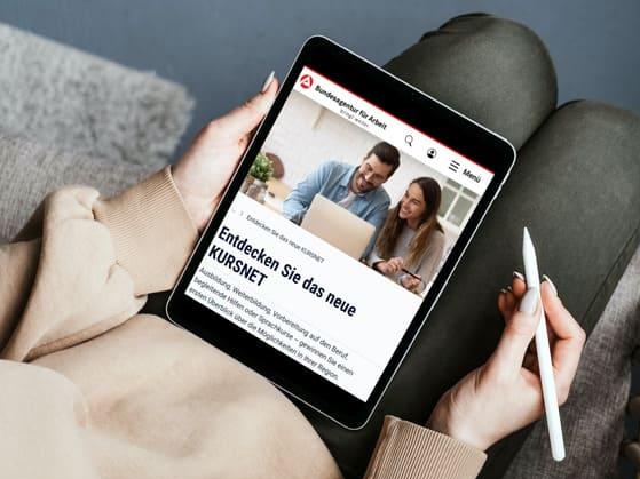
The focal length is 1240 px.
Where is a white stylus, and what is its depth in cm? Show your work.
Location: (543, 353)
Endpoints: (527, 230), (559, 458)
Apparent size = √((559 - 527)² + (458 - 230)²) = 230 px
Real size ≈ 16.4 cm
Distance from the camera = focal length · real size / apparent size = 1240 · 16.4 / 230 = 88.4 cm
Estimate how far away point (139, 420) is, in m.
0.874
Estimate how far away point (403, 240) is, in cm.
91.0
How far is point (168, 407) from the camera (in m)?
0.887
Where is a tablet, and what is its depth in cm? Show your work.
Location: (339, 232)
Endpoints: (267, 376), (411, 88)
Apparent size = √((411 - 267)² + (376 - 88)²) = 322 px
Real size ≈ 23.8 cm
Distance from the camera = focal length · real size / apparent size = 1240 · 23.8 / 322 = 91.7 cm
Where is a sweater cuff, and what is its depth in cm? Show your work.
Location: (150, 231)
Endpoints: (141, 182), (160, 290)
Apparent size = √((160 - 141)² + (290 - 182)²) = 110 px
Real size ≈ 8.2 cm
Distance from the camera = focal length · real size / apparent size = 1240 · 8.2 / 110 = 92.4 cm
